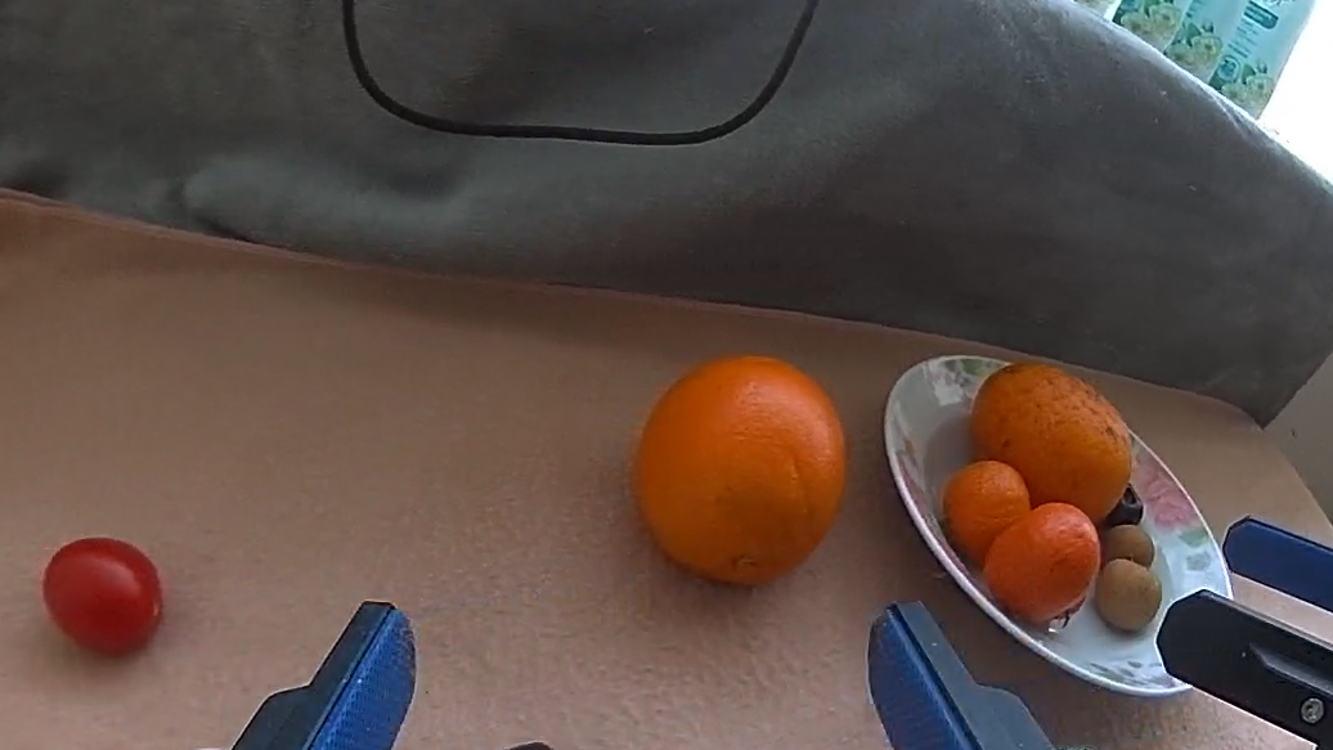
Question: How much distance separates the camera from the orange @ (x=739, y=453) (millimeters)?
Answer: 217 millimeters

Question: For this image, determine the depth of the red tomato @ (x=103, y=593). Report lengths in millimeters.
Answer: 158 millimeters

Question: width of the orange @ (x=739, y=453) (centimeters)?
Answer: 6.2 centimeters

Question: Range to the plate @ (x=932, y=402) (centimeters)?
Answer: 31.8 centimeters

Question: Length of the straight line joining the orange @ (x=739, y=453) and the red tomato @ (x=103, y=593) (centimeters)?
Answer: 17.3 centimeters

